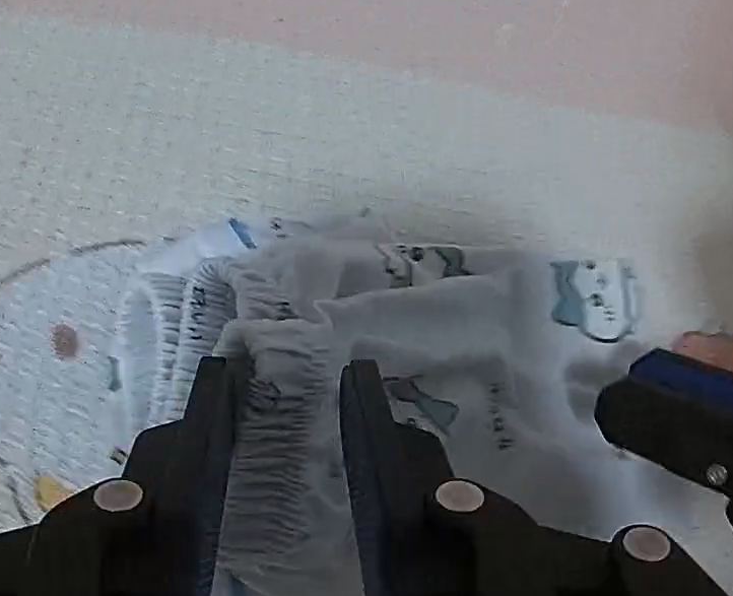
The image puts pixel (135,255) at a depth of 21.6 cm.
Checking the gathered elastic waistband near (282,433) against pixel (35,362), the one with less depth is the gathered elastic waistband near (282,433).
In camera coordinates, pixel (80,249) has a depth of 21.3 cm.
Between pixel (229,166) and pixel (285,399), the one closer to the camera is pixel (285,399).
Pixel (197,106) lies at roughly 25.3 cm from the camera.
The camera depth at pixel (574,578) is 7.5 cm.
